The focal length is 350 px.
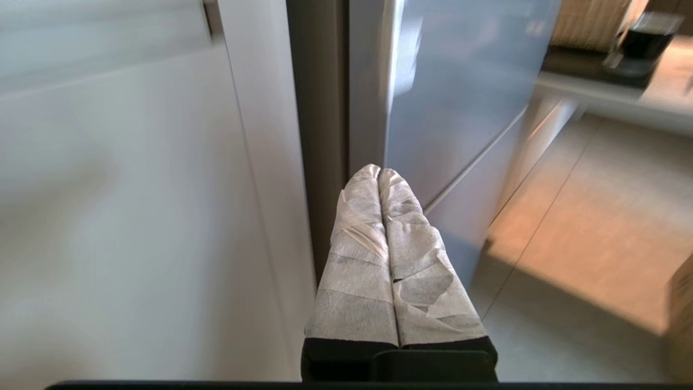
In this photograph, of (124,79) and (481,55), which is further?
(481,55)

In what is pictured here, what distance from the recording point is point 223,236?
32.4 cm

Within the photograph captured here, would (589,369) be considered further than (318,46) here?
Yes

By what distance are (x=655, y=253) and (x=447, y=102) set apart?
1.62 m

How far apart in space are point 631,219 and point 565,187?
319 mm

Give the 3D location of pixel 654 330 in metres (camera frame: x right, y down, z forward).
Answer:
(1.070, 0.453, 1.199)

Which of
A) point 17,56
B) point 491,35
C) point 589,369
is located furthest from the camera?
point 589,369

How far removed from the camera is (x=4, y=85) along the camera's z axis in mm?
178

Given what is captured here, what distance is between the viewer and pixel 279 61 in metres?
0.29

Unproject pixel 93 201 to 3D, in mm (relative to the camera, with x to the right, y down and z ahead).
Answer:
(-166, 1, 227)

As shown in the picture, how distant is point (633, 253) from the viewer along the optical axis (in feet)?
4.82

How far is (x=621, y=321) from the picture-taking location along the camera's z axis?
1228mm

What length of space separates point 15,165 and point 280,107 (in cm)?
18.3

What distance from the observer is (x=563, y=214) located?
166.4 cm

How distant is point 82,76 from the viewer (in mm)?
201

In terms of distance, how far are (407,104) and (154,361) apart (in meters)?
0.34

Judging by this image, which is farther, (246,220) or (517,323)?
(517,323)

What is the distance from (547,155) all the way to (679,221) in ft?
2.23

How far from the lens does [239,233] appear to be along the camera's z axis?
1.102 ft

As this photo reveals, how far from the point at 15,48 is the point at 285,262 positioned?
0.29 m

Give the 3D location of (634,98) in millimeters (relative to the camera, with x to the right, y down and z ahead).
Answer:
(609, -215, 728)

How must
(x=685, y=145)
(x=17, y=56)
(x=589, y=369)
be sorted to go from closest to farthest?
(x=17, y=56)
(x=589, y=369)
(x=685, y=145)

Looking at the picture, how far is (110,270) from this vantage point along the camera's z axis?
0.25 meters
